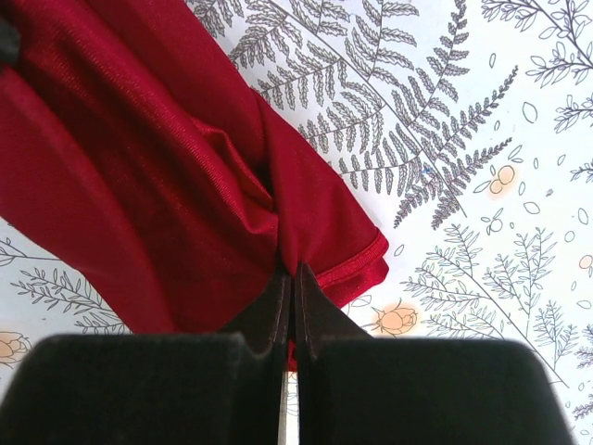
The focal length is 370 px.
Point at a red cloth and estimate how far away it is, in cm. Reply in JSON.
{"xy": [153, 171], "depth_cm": 12.0}
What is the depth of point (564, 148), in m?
0.16
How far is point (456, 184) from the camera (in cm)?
15.7
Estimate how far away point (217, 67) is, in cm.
11.6
